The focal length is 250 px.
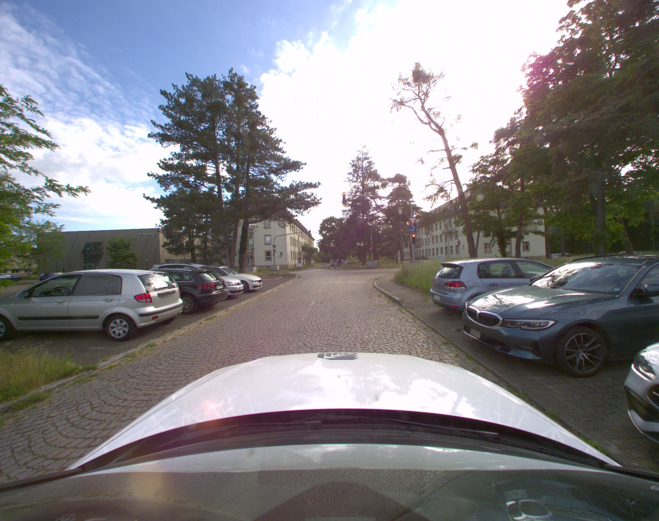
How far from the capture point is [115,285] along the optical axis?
538cm

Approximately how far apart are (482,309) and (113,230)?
239 ft

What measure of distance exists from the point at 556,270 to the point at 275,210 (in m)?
26.3

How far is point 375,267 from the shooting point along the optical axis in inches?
1659

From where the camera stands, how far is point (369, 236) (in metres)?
45.8

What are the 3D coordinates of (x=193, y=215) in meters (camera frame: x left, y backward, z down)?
(14.82, -25.96, -4.52)

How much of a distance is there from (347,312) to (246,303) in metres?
4.99

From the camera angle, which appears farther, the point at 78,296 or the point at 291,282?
the point at 291,282

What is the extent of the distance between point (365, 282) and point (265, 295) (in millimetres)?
7327

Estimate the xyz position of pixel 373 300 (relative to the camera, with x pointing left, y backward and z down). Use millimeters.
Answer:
(-1516, -9449, 1547)

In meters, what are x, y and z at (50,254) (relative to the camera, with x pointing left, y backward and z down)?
(37.60, -32.75, -0.66)

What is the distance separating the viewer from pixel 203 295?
26.4 feet

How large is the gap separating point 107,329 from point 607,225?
2946 centimetres

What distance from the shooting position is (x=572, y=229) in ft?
63.0

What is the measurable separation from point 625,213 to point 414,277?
18.9m

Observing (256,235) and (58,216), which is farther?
(256,235)

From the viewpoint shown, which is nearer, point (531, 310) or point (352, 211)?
point (531, 310)

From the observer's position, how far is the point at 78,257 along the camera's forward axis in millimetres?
54936

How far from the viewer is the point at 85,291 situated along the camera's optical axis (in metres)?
5.33

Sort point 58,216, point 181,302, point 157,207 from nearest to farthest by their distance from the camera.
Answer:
point 181,302
point 58,216
point 157,207

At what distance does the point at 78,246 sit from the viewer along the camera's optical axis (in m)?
55.1

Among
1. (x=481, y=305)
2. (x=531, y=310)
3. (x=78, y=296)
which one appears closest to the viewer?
(x=531, y=310)

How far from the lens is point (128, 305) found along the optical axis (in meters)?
5.28
